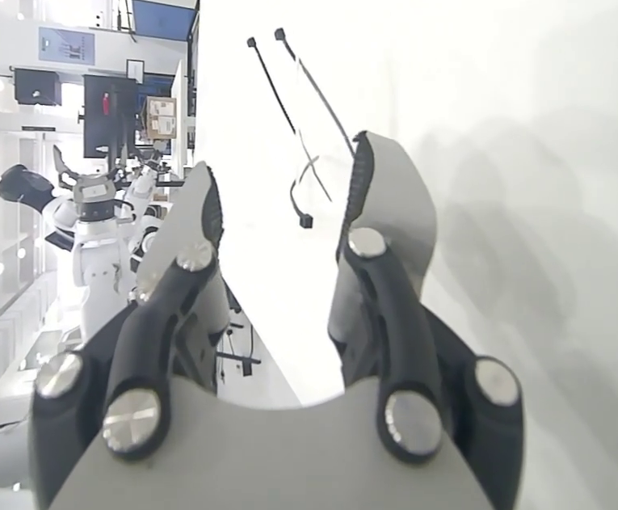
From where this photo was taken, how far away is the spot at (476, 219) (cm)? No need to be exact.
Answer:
The spot at (476, 219) sits about 12 cm away.
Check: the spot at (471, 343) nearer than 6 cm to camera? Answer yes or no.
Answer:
No
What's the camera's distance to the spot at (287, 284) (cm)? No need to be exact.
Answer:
Its depth is about 29 cm.
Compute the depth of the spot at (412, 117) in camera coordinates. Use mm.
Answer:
Close to 139 mm.
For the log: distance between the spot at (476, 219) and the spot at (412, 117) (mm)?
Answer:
49 mm or so.
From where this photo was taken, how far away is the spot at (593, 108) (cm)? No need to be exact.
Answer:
About 8 cm.
